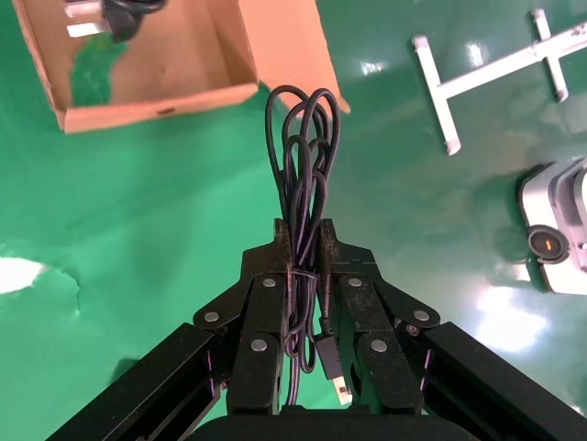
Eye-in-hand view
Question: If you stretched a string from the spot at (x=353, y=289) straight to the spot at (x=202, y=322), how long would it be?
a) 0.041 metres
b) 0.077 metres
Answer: a

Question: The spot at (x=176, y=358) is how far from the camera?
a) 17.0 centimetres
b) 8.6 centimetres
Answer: b

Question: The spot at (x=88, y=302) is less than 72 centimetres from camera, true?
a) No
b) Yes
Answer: b

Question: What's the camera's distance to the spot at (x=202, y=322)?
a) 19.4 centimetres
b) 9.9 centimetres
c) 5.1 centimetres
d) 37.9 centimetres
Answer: b

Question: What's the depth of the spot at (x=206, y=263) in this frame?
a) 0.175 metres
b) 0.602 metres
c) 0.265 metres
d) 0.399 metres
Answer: d

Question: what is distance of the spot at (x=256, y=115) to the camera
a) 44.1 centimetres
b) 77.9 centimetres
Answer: a

